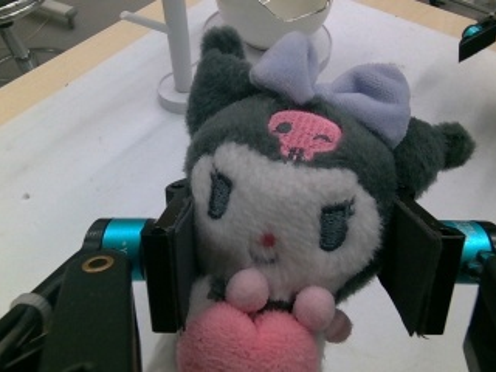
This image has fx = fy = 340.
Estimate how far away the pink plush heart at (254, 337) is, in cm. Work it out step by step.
Actual size: about 2.9 cm
Edge pixels: (180, 337), (312, 337)
Apparent size = 312 - 180 = 132 px
Depth = focal length * actual size / apparent size = 340 * 2.9 / 132 = 7.5 cm
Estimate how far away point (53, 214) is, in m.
0.28
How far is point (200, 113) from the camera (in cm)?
10.2
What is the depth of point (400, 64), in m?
0.43
